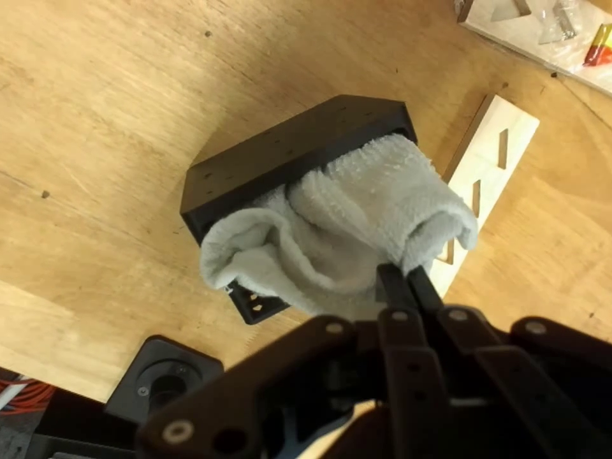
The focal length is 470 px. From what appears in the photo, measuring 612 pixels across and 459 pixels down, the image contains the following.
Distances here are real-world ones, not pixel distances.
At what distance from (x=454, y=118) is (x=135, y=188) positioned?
26.9cm

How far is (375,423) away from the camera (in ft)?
0.292

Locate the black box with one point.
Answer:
[297, 153]

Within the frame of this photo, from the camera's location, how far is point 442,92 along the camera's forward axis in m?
0.391

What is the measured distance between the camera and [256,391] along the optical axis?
96mm

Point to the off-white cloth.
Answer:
(379, 197)

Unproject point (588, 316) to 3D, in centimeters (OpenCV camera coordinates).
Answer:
(30.8, 9.5, 50.1)

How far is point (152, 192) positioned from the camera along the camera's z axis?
369mm

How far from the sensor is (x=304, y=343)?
0.113m

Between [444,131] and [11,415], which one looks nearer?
[444,131]

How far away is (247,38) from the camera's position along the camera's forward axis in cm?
34.8

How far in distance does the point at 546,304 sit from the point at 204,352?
0.350 meters

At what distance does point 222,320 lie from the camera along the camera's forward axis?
0.415 metres

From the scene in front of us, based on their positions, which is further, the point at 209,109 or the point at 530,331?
the point at 209,109

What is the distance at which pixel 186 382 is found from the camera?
0.410 metres

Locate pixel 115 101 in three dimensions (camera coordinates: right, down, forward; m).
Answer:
(-0.138, -0.093, 0.343)

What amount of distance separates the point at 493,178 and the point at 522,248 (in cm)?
9.1

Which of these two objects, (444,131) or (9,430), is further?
(9,430)

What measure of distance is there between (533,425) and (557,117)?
1.355ft
